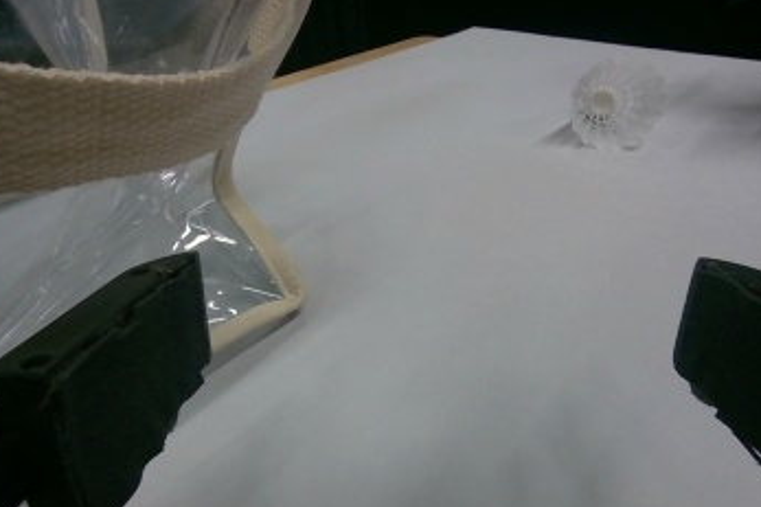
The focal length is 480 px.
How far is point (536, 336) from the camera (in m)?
0.202
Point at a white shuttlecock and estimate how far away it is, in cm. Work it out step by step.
Position in the image: (617, 95)
Edge pixels: (619, 62), (619, 148)
Size in pixels = 148 - 62 = 86 px
Real size ≈ 6.0 cm
Distance = focal length * real size / size in pixels = 480 * 6.0 / 86 = 33.5 cm
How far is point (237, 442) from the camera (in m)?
0.165
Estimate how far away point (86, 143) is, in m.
0.081
